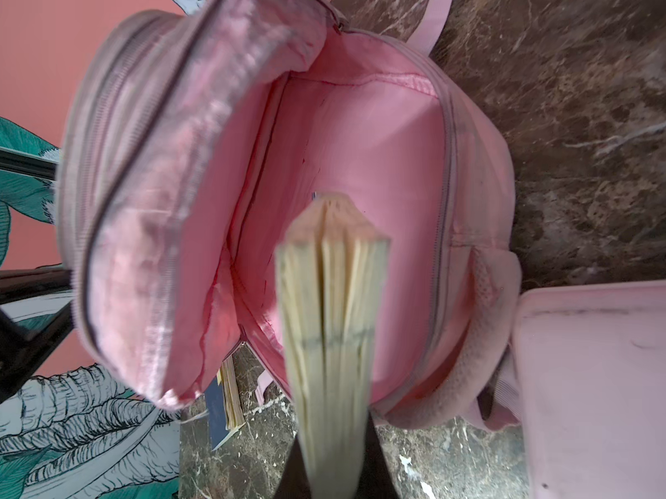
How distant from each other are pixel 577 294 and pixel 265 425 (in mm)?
405

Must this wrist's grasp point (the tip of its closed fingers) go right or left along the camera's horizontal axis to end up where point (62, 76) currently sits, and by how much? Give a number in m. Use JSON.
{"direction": "left", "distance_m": 0.476}

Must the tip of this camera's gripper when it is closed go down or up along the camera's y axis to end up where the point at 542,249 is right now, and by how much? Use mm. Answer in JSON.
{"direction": "up", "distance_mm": 53}

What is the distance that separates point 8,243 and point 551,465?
94.1 cm

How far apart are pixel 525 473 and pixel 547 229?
0.15 m

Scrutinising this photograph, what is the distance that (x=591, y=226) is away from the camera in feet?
0.56

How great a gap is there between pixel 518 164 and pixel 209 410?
604 mm

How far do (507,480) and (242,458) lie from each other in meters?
0.40

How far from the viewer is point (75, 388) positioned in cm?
59.8

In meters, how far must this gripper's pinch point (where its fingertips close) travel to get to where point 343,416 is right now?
0.04

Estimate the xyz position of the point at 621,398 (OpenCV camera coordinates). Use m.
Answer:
(0.139, 0.067, 0.132)

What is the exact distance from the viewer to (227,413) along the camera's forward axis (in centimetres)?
44.3

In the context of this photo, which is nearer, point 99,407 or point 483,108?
point 483,108

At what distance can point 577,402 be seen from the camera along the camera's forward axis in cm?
14.3

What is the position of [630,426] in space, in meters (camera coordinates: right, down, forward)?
(0.140, 0.078, 0.129)

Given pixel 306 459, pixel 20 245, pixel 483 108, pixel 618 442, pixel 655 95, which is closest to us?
pixel 306 459

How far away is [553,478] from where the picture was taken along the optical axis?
0.15 m

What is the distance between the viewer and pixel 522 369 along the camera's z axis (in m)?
0.16

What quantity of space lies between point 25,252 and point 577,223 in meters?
0.94

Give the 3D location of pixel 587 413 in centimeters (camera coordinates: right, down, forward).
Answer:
(13.0, 7.8, 14.0)

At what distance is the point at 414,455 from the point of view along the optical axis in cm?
23.4

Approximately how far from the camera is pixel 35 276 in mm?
162

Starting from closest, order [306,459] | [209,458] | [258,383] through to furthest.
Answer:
[306,459], [258,383], [209,458]

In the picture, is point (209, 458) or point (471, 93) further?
point (209, 458)

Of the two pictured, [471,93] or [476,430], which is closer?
[476,430]

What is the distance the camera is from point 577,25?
0.19 meters

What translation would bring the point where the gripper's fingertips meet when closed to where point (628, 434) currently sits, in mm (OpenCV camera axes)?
(140, 28, 36)
